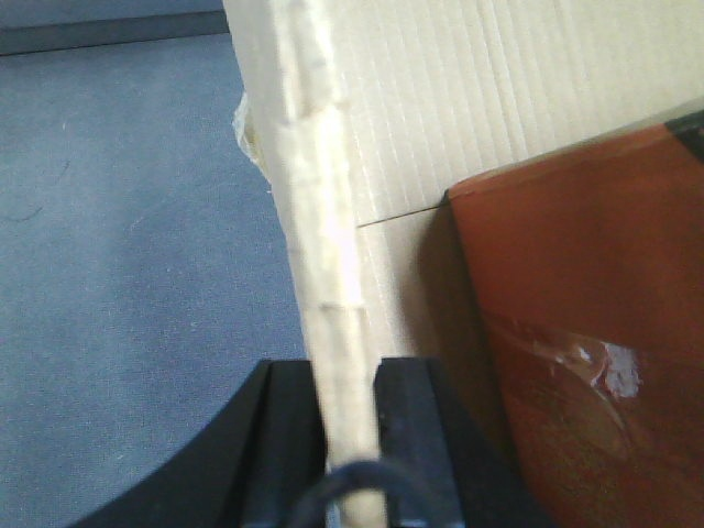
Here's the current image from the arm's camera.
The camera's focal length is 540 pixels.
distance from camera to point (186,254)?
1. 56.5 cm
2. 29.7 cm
1. 56.5 cm
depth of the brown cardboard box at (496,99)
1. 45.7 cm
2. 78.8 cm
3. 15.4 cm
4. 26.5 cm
4. 26.5 cm
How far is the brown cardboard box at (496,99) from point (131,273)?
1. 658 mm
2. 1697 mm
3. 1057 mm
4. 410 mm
4. 410 mm
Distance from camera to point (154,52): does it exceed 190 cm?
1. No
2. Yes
1. No
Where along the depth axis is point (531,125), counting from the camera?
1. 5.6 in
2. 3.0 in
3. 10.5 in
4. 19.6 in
3. 10.5 in
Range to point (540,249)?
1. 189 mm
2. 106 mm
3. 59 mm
1. 189 mm
